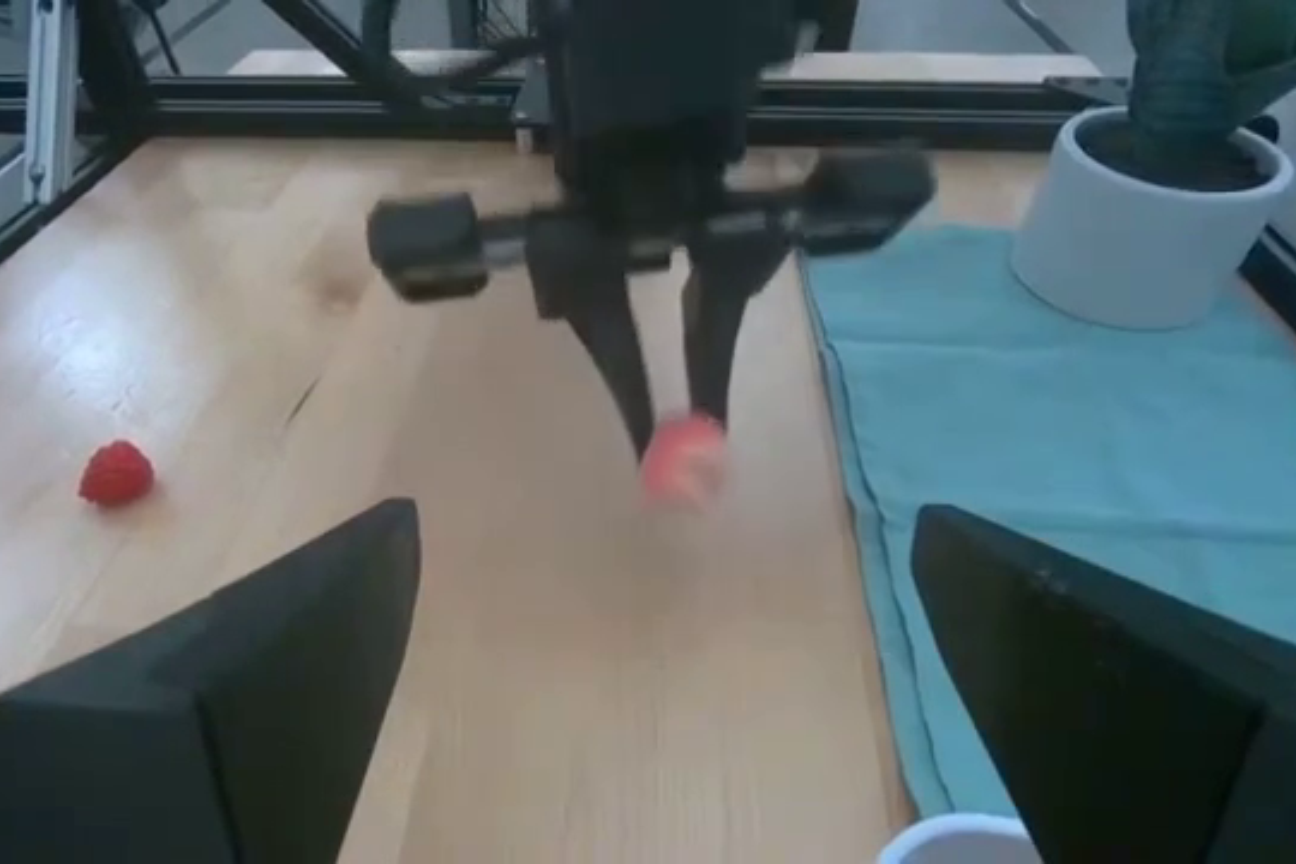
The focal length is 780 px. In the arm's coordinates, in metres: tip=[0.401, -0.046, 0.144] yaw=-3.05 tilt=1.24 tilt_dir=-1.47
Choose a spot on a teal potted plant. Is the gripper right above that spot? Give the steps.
Teal potted plant: at (1165, 181)
Spot straight below the gripper: below the image
Offset right in the image ≈ 0.255 m
Offset up in the image ≈ 0.279 m
Image right, in the arm's axes = (cos(yaw), sin(yaw)) = (cos(-3.05), sin(-3.05)) = (-0.996, -0.091)
Image up, in the arm's axes = (-sin(yaw), cos(yaw)) = (0.091, -0.996)
Move = offset right × image right + offset up × image up = 0.255 × (-0.996, -0.091) + 0.279 × (0.091, -0.996) = (-0.229, -0.301) m
Goal = tip + move = (0.401, -0.046) + (-0.229, -0.301) = (0.172, -0.347) m
Distance to move = √((-0.229)² + (-0.301)²) = 0.378 m
Lined up (within 0.02 m)? 0.378 ≥ 0.02, so no
